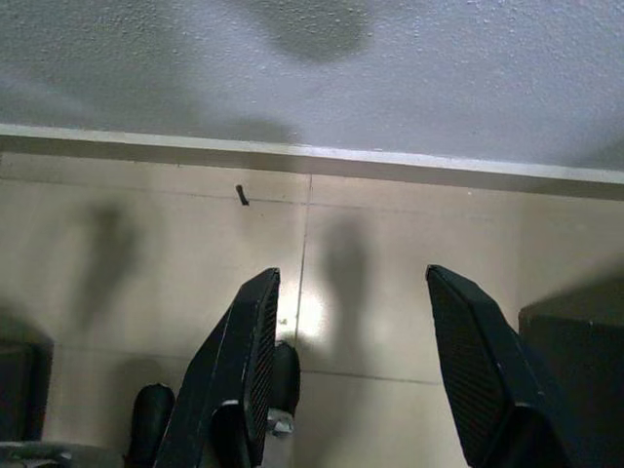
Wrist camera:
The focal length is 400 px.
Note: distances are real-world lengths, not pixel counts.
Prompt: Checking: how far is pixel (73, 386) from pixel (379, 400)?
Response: 51.9 centimetres

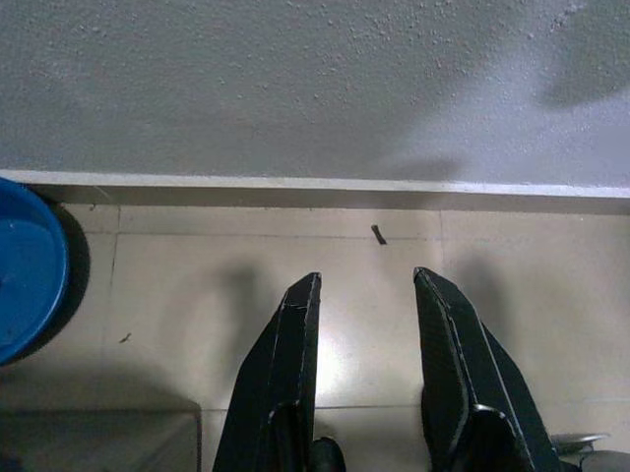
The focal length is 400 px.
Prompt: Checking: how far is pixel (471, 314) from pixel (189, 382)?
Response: 65.3 centimetres

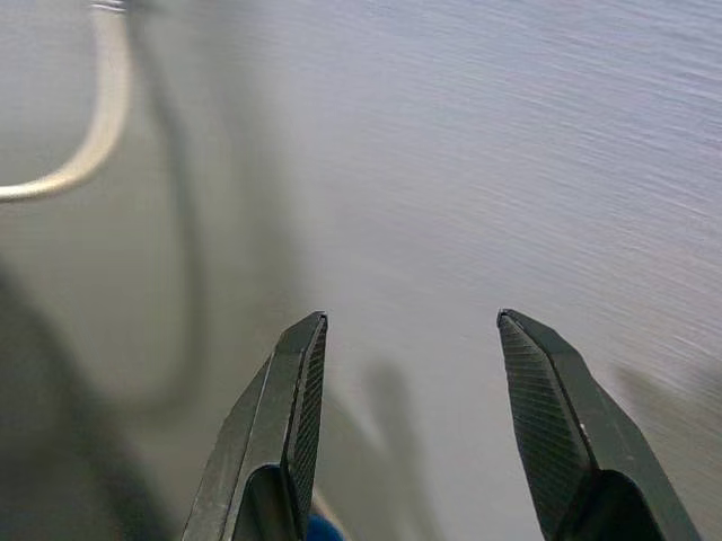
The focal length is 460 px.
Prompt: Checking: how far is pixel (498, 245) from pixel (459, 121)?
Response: 5.2 centimetres

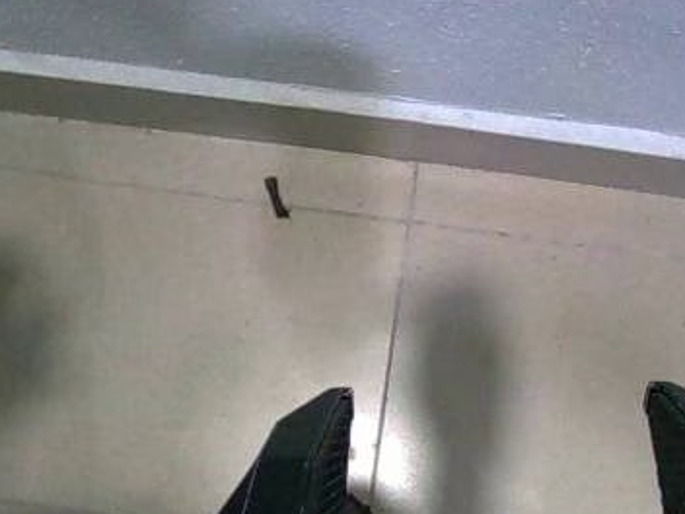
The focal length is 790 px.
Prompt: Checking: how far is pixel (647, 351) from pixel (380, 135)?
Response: 30.0 centimetres

